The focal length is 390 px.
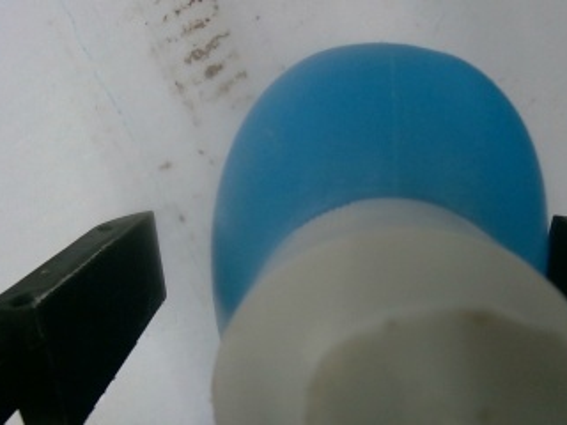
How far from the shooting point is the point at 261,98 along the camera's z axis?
0.205 m

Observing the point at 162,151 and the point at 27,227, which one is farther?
the point at 27,227

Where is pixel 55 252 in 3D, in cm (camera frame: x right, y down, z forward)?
(-14.3, 2.5, 25.2)

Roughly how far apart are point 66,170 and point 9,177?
38mm

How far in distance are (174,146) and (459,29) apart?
16.3 centimetres

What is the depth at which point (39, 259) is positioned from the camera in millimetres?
255

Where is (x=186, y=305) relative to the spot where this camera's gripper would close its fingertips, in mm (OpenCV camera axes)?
(-78, 51, 135)

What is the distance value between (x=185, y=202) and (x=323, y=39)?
11.9 cm

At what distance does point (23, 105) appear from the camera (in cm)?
23.0

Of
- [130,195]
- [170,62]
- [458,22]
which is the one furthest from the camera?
[130,195]

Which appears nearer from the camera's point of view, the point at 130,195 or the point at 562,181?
the point at 562,181

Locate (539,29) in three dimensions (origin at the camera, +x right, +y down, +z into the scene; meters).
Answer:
(0.126, -0.091, 0.180)

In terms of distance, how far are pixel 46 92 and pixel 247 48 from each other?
4.66 inches

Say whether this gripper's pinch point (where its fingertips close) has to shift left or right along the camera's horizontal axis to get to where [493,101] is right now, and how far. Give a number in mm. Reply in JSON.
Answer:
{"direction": "right", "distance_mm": 90}

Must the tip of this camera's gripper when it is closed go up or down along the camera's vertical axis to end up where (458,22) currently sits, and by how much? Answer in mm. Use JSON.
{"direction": "up", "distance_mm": 103}

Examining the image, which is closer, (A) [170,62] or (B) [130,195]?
(A) [170,62]

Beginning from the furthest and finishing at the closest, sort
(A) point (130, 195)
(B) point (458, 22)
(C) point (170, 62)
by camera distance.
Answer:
(A) point (130, 195) → (C) point (170, 62) → (B) point (458, 22)

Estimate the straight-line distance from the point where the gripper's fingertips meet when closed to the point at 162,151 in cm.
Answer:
14.8

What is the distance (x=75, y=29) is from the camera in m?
0.215

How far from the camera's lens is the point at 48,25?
0.217 m

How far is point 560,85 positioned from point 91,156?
0.259 m

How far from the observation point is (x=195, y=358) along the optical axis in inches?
10.11

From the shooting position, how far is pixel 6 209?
0.819 ft

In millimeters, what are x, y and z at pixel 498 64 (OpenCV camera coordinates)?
(109, -75, 187)

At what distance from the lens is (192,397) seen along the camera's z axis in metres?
0.265

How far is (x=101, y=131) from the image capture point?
0.227 meters

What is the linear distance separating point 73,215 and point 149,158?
0.063 meters
